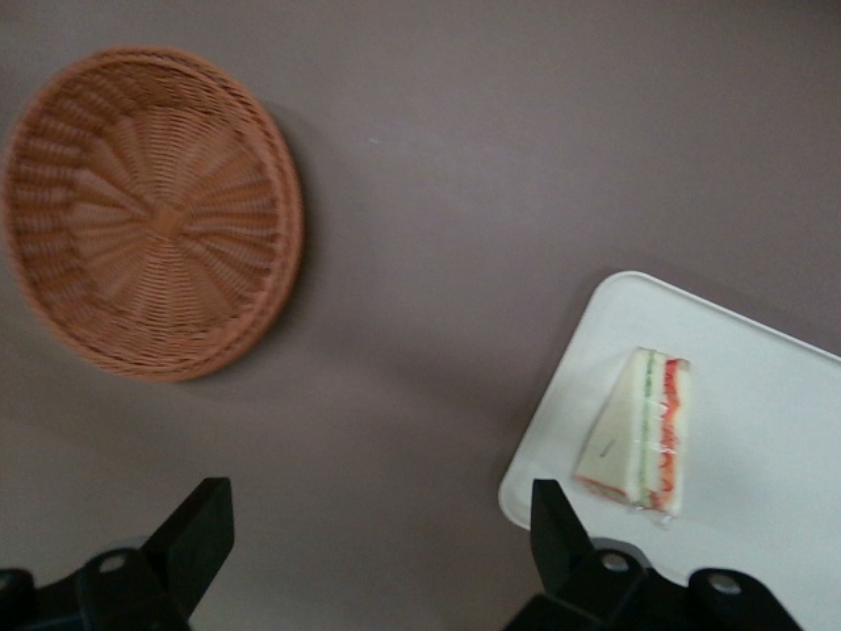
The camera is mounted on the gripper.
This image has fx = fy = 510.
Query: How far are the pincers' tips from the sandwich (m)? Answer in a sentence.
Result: The Euclidean distance from the gripper fingertips to the sandwich is 0.305 m.
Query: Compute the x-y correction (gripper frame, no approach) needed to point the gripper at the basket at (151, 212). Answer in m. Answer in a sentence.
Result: It's 0.251 m to the left and 0.103 m up in the gripper's frame.
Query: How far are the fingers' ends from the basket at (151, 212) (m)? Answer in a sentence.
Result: The gap from the gripper tips to the basket is around 0.445 m.
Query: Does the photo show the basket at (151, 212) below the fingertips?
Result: No.
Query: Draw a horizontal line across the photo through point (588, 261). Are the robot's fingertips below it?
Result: Yes.
